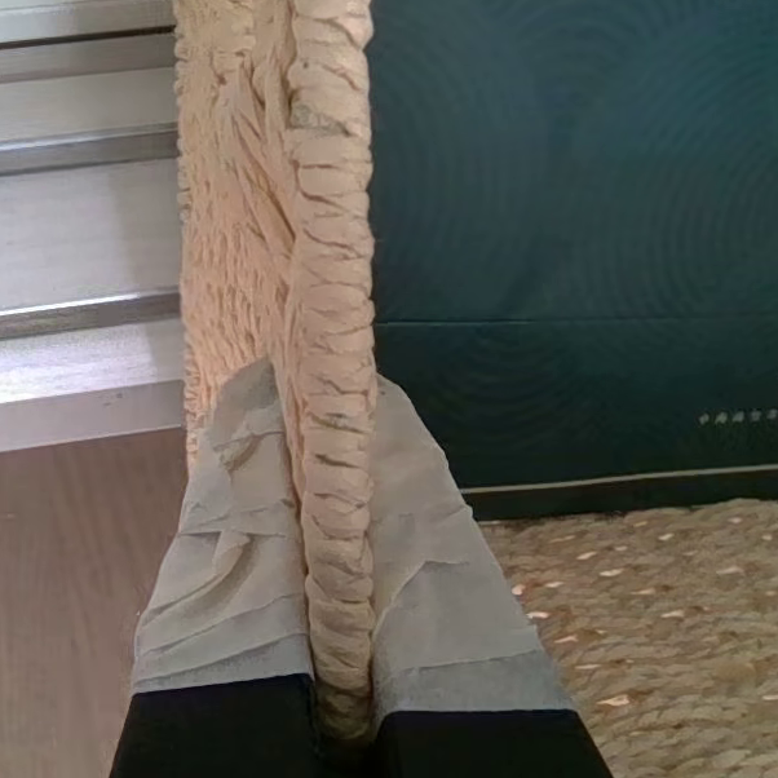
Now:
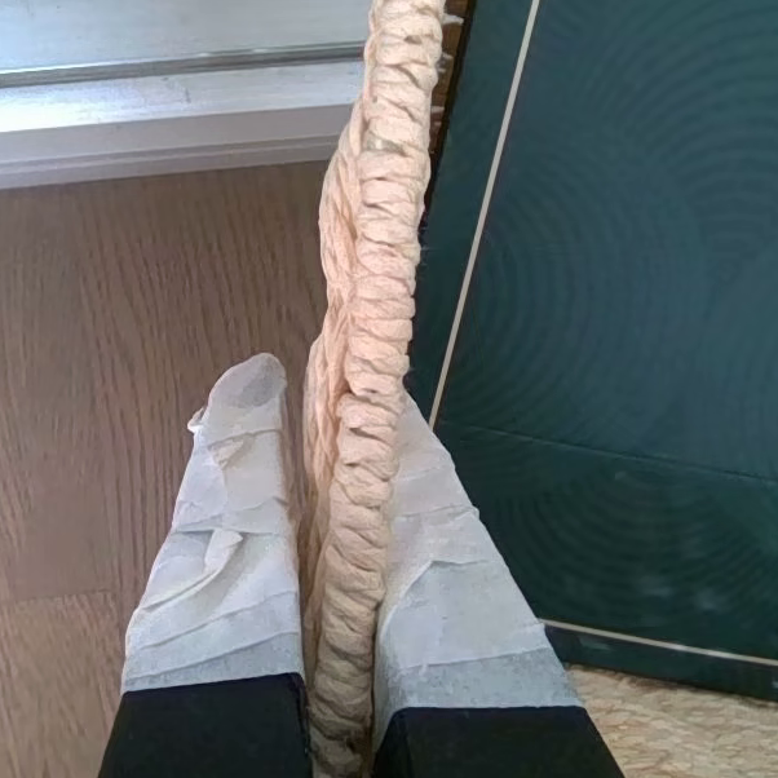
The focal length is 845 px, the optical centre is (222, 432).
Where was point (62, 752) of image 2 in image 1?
out of view
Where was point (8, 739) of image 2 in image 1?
out of view
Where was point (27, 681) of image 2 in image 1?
out of view
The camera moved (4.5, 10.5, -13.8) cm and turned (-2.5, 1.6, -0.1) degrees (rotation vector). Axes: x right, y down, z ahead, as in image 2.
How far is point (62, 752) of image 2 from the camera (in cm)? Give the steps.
In image 1: out of view, so can't triangulate
Depth ≈ 51.1 cm
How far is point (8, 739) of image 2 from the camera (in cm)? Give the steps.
In image 1: out of view, so can't triangulate
Depth ≈ 50.5 cm
